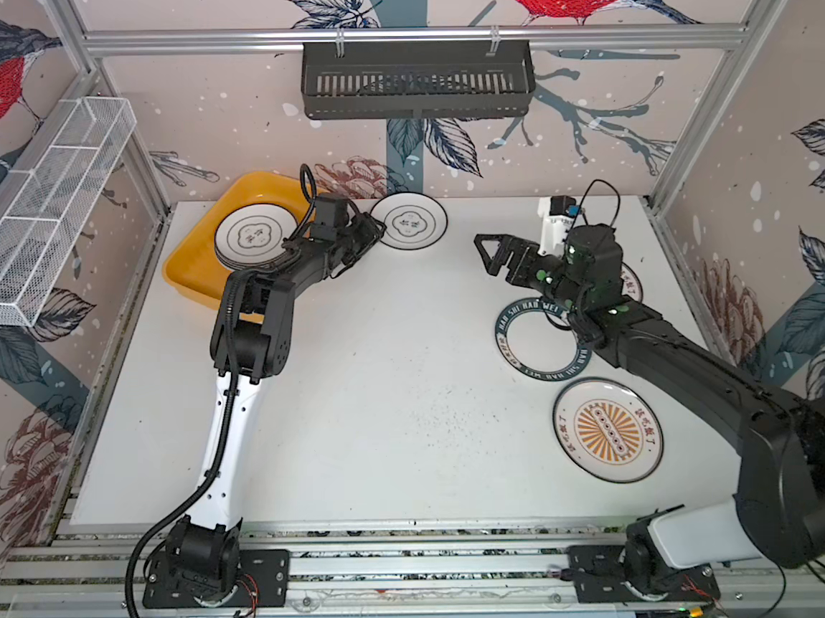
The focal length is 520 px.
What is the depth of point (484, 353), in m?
0.976
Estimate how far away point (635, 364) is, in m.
0.601
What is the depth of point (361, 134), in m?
1.135
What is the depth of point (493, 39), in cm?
91.9
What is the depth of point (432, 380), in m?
0.941
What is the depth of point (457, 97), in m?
1.064
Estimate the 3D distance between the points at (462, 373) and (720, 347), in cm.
53.5
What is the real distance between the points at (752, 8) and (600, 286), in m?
0.642
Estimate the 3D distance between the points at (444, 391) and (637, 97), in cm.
71.4
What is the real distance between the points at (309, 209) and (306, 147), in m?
0.261
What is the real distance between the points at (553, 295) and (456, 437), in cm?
31.6
